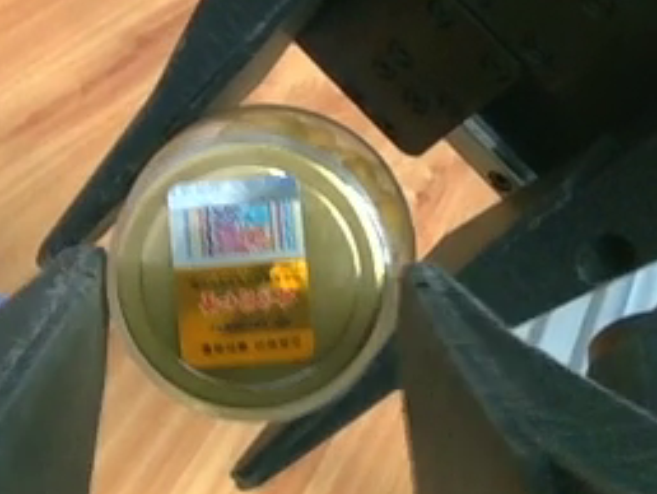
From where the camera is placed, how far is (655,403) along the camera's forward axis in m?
0.398

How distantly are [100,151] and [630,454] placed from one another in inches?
16.22

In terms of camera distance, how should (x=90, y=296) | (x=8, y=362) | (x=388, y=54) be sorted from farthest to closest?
1. (x=388, y=54)
2. (x=90, y=296)
3. (x=8, y=362)

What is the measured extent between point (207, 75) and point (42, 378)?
0.083 m

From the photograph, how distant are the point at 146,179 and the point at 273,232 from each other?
20 millimetres

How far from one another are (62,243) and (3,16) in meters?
0.328

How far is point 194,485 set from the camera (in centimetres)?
40.9

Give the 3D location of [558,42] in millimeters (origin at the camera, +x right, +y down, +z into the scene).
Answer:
(40, -36, 173)

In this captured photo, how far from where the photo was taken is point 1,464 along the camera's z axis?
0.081m

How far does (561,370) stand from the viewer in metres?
0.103

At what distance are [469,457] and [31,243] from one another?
1.143 feet

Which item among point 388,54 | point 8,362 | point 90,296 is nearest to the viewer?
point 8,362

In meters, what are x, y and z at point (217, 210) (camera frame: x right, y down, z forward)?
(-0.015, -0.005, 0.134)

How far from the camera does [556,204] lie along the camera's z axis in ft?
0.543

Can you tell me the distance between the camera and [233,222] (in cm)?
13.4

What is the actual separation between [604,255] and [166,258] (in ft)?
0.246

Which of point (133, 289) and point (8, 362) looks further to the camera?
point (133, 289)

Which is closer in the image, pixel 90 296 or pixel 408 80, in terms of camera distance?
pixel 90 296

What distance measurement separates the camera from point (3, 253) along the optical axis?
409 mm

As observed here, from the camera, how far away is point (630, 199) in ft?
0.523

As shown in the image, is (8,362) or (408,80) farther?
(408,80)

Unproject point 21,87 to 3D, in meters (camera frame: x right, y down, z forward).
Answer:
(-0.145, -0.075, 0.457)

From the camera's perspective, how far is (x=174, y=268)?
0.445 ft
